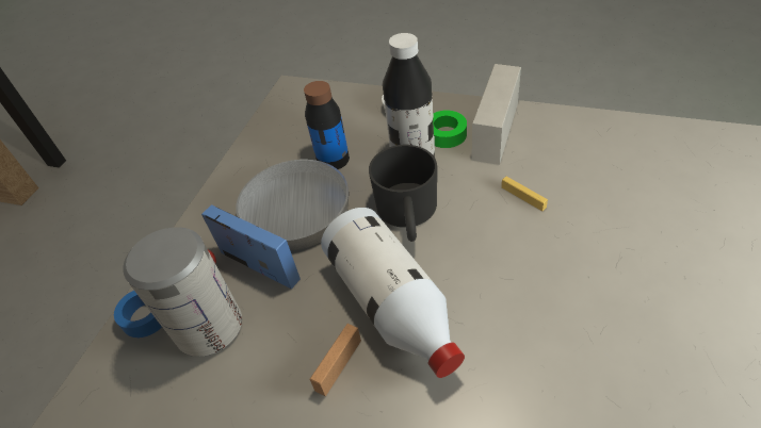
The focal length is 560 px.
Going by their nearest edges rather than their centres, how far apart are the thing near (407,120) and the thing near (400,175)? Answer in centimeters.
0.8 centimeters.
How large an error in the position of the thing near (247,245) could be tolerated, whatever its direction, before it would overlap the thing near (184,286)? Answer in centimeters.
4.3 centimeters.
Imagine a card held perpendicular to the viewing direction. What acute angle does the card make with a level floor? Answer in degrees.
42 degrees.
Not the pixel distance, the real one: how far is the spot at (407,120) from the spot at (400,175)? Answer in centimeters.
7.4 centimeters.
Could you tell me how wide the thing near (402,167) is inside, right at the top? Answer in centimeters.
7.1 centimeters.
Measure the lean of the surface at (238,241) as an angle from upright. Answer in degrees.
0 degrees.
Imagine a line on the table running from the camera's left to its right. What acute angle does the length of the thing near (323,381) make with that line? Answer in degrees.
60 degrees.
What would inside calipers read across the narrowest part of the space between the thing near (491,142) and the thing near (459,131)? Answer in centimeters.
1.7 centimeters.
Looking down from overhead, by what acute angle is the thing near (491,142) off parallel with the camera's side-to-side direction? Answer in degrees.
70 degrees.
